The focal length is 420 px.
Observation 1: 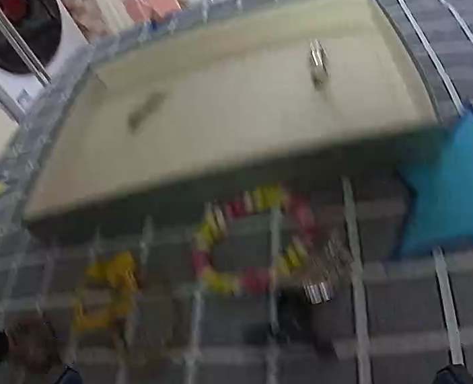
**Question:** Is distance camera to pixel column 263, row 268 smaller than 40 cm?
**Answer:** Yes

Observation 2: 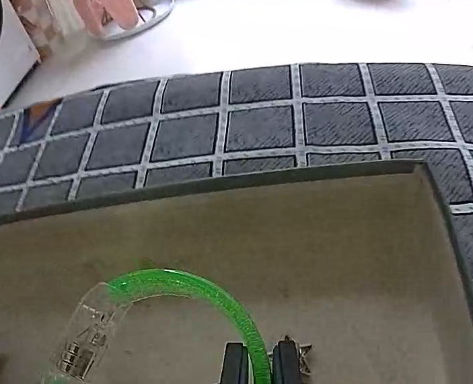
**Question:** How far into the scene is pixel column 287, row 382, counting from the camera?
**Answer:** 9.0 cm

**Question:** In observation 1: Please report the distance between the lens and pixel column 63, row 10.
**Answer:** 168.9 cm

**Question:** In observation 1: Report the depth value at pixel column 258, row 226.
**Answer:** 24.1 cm

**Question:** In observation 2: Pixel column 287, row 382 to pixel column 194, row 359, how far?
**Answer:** 6.9 cm

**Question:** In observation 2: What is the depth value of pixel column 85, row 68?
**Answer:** 149.3 cm

